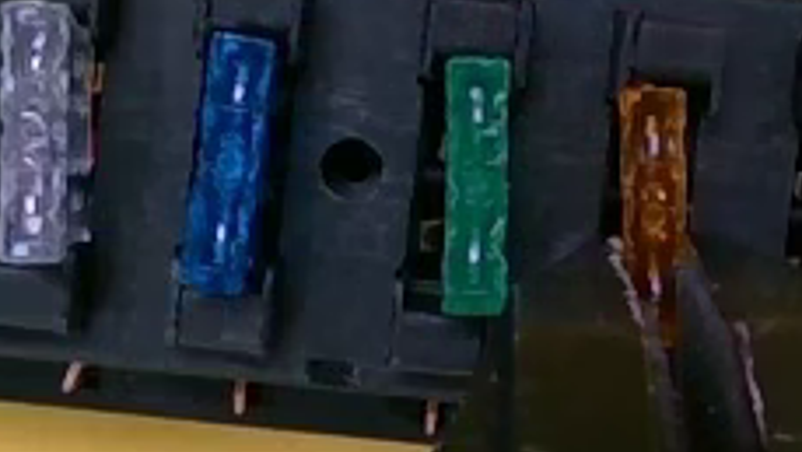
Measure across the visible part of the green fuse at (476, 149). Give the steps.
Actual size ≈ 1.9 cm
Edges: (473, 314), (478, 58)
Size in the image = √((478 − 473)² + (314 − 58)²) = 256 px
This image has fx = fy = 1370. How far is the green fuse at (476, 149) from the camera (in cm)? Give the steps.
Distance from the camera = focal length × actual size / size in the image = 1370 × 1.9 / 256 = 10.2 cm
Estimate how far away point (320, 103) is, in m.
0.11
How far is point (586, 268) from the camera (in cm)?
9.8
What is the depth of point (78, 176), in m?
0.10
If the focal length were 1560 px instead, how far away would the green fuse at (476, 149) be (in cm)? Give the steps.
Distance from the camera = focal length × actual size / size in the image = 1560 × 1.9 / 256 = 11.6 cm
